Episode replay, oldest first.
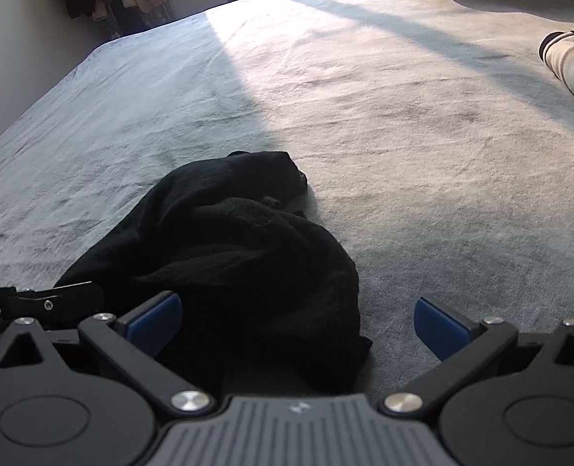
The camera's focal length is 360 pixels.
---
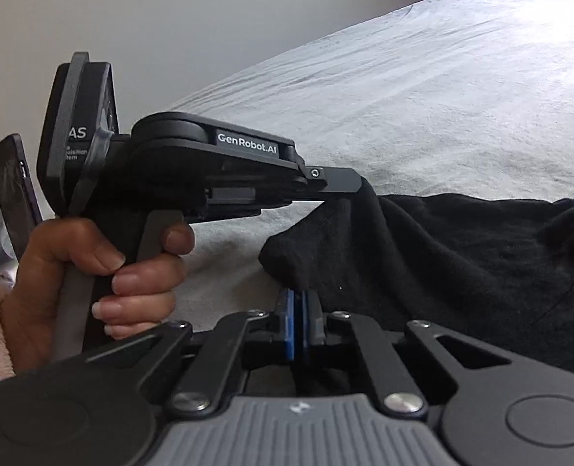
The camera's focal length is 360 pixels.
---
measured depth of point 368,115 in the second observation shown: 365 mm
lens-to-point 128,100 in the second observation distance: 1293 mm
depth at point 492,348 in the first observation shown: 74 mm
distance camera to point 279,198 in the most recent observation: 225 mm
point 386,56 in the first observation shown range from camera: 443 mm
